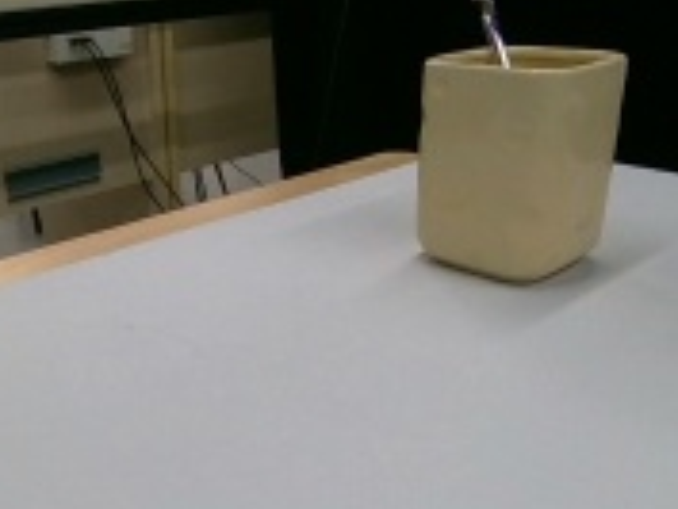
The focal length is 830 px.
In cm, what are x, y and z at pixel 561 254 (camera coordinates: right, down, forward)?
(11.3, 0.1, 45.7)

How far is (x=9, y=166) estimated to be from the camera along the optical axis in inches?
59.69

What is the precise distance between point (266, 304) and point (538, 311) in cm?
13.3

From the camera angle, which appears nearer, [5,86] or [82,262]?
[82,262]

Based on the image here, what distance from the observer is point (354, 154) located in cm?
150.8

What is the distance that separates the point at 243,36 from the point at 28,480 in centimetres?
161.3

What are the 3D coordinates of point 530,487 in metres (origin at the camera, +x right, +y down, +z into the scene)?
(0.063, 0.079, 0.285)

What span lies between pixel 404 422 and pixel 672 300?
184mm

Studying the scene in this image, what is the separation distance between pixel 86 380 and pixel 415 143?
3.601ft

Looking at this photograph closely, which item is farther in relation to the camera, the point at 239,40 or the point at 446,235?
the point at 239,40

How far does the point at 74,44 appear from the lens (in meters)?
1.52

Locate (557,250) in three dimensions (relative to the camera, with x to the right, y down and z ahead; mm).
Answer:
(110, -1, 451)

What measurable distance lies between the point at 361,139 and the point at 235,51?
470mm

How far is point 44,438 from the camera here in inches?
11.92

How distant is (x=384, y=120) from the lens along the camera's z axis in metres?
1.43

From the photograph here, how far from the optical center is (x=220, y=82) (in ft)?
5.86

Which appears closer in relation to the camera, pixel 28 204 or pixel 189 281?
pixel 189 281

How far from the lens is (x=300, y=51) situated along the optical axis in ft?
5.04

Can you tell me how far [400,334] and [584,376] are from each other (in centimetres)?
8.3

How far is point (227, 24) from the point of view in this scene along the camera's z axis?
1759 mm

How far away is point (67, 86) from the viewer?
155.6 centimetres

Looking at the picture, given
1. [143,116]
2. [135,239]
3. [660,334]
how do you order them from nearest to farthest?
[660,334], [135,239], [143,116]

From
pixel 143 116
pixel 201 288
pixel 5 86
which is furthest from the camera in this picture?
pixel 143 116
